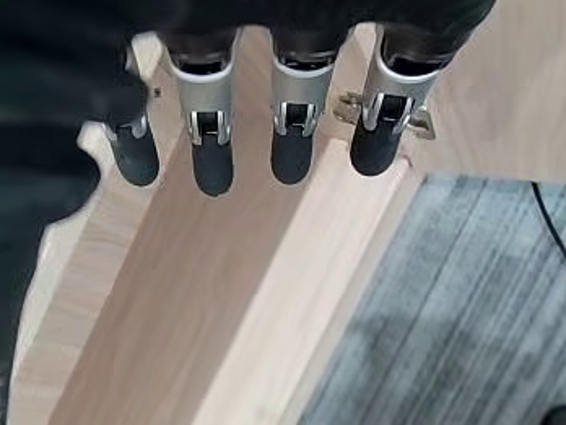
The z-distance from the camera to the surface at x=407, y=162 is 22 inches.
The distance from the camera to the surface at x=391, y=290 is 22 inches.
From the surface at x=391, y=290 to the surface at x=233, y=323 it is 7 inches.
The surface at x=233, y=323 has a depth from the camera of 21 inches.
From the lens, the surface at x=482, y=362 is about 22 inches away.
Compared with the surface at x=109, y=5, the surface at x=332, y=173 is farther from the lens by 19 inches.
